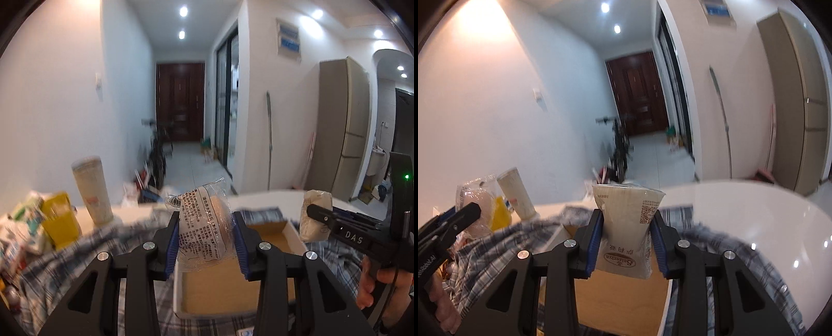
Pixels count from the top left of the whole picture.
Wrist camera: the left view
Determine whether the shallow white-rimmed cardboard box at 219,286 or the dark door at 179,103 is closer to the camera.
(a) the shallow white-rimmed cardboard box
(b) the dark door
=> a
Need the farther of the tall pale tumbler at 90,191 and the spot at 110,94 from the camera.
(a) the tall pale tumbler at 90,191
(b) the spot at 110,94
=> b
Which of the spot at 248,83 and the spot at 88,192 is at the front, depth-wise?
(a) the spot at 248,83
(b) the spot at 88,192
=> b
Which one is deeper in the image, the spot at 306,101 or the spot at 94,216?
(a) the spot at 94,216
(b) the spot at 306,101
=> b
